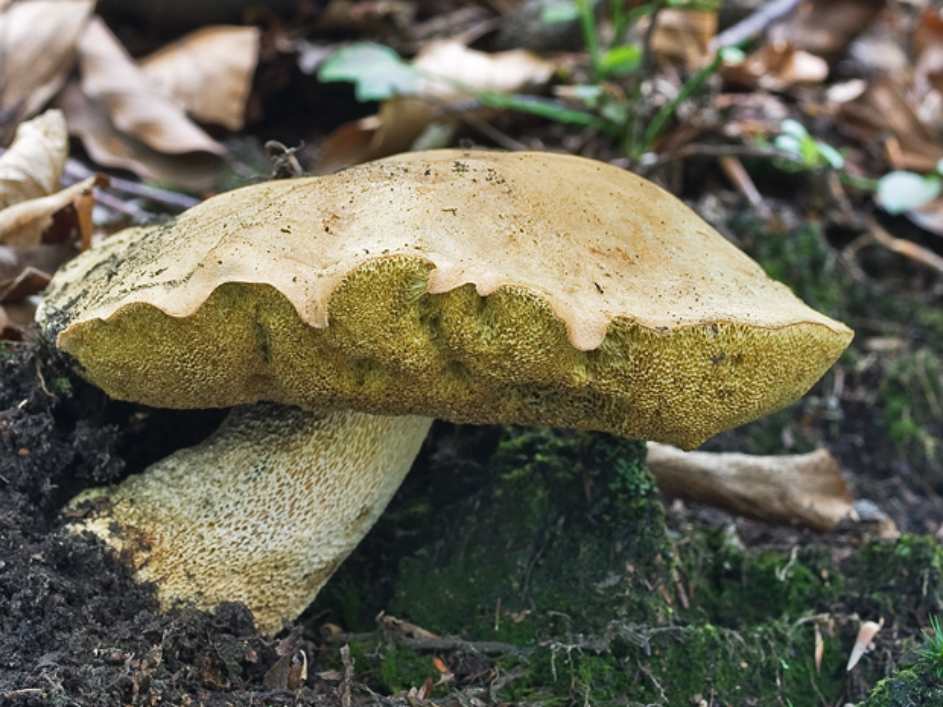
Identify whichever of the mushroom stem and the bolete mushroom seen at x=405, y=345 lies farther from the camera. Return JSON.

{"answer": "mushroom stem"}

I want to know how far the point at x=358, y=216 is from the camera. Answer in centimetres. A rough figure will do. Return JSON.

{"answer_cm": 19}

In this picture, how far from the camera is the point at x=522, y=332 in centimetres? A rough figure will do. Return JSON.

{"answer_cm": 18}

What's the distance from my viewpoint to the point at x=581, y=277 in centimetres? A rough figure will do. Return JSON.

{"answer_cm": 18}

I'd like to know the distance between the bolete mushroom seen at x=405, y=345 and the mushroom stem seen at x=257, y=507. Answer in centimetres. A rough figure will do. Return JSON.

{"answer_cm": 5}

